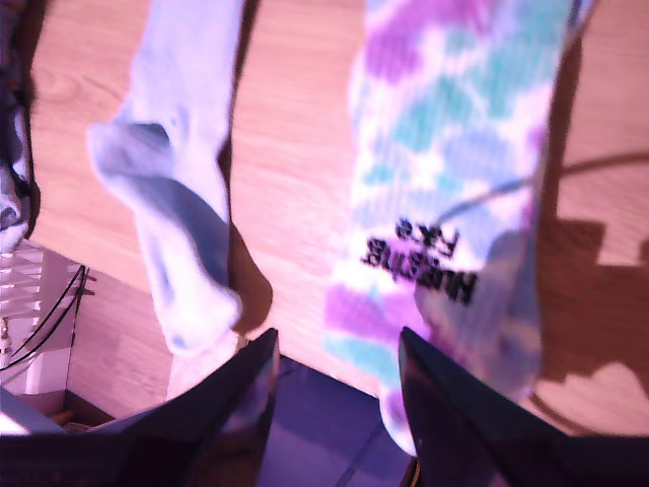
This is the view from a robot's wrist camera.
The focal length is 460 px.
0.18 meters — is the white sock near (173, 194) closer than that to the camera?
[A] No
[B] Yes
[A] No
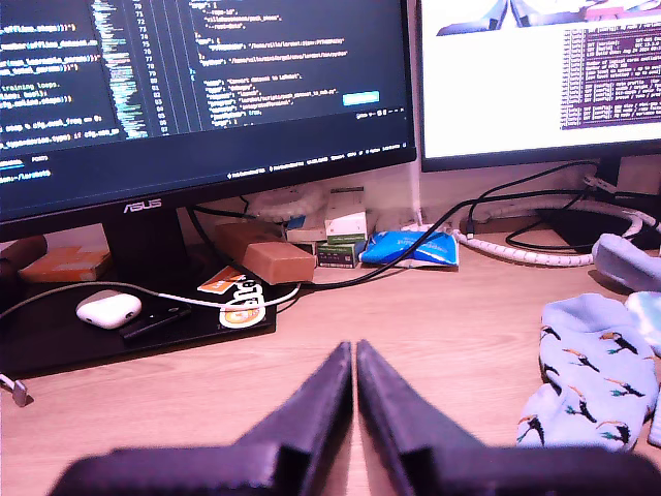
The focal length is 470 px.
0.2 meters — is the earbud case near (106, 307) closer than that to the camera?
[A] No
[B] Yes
[A] No
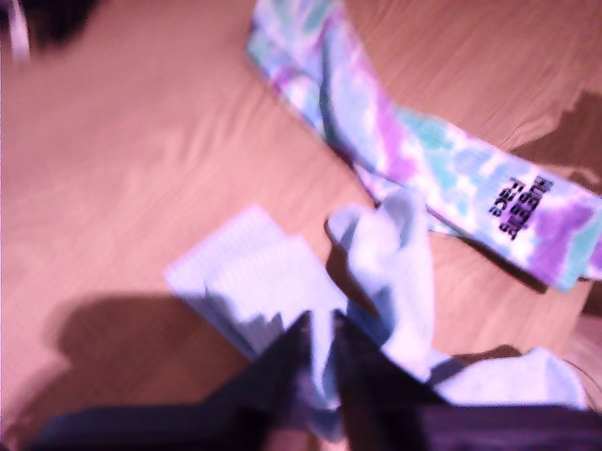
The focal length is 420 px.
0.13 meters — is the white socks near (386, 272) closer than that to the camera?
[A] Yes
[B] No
[B] No
